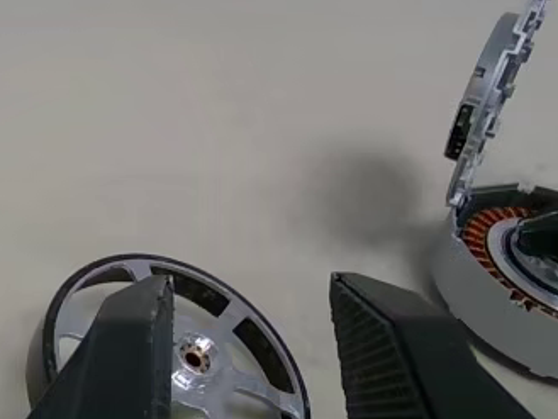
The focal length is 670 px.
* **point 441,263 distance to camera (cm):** 27.0
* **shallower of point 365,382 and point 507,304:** point 365,382
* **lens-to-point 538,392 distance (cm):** 25.0
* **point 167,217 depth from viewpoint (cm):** 26.7
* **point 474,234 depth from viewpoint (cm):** 27.9
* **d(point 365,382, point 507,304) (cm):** 17.2
